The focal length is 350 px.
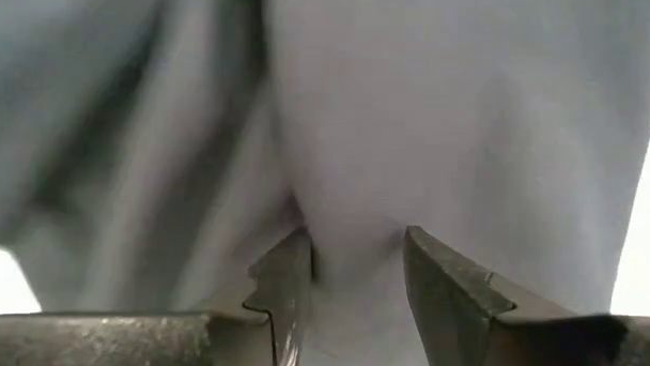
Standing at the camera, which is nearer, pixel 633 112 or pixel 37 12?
pixel 37 12

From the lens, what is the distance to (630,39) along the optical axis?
0.127 meters

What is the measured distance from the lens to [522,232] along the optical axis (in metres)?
0.131

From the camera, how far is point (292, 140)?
0.367 ft

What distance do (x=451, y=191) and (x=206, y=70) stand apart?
9.3 cm

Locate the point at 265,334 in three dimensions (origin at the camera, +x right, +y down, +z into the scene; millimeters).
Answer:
(-10, 26, 59)

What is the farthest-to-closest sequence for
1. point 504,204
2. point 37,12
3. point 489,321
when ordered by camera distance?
1. point 504,204
2. point 37,12
3. point 489,321

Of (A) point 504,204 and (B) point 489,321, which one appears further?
(A) point 504,204

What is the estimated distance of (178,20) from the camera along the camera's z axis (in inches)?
3.91

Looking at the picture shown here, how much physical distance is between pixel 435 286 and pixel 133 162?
93 mm

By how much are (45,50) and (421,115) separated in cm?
11.6

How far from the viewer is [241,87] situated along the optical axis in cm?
11.2

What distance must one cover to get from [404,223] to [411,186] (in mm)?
13

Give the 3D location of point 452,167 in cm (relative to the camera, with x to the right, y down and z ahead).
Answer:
(4.6, -0.6, 12.5)

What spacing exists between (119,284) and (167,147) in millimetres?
48

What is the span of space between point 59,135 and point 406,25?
115 millimetres

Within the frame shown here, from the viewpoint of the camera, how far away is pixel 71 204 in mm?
111

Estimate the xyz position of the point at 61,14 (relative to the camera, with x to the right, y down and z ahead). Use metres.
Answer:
(-0.074, -0.047, 0.095)

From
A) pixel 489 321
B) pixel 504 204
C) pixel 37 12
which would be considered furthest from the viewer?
pixel 504 204

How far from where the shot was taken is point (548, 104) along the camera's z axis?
0.418ft

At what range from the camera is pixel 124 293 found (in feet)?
0.366

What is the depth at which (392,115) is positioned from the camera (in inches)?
4.59

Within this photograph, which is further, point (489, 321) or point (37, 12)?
point (37, 12)
